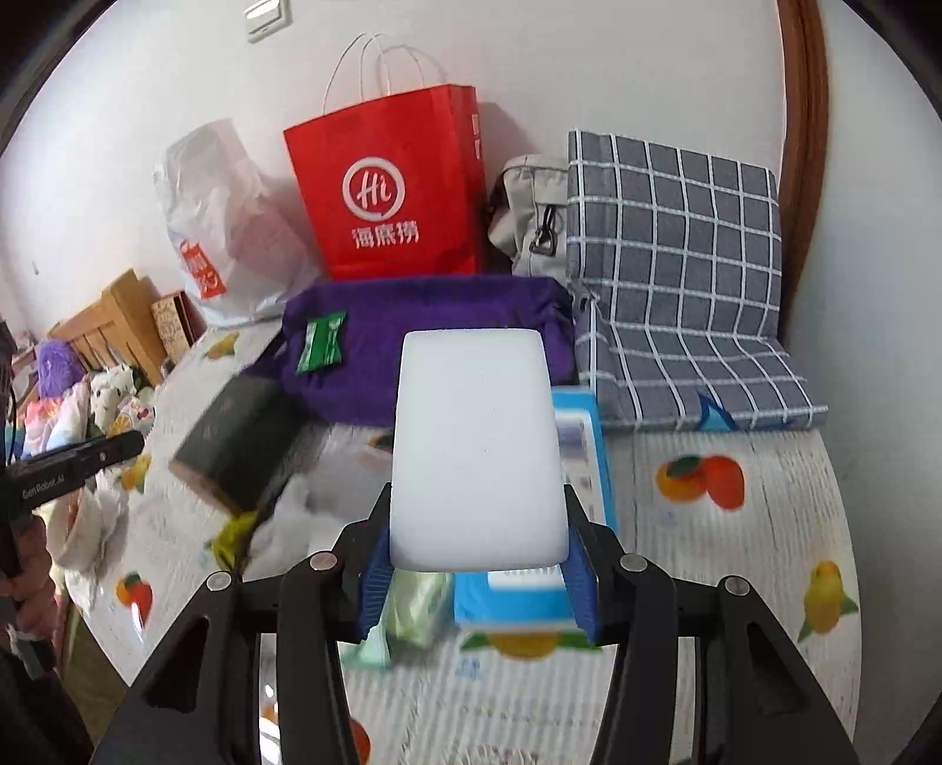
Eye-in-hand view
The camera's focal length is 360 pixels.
- Dragging both straight at the camera, does the purple pouch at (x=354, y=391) reach it after the white foam block at (x=476, y=500)?
- Yes.
- If a spotlight crossed the photo starting at the left edge, would it light the checked grey bag at (x=675, y=237) after or before lighting the centre?
- After.
- If the arm drove the camera straight at either of the white foam block at (x=476, y=500) or the purple pouch at the same speed, which would leave less time to stop before impact?
- The white foam block.
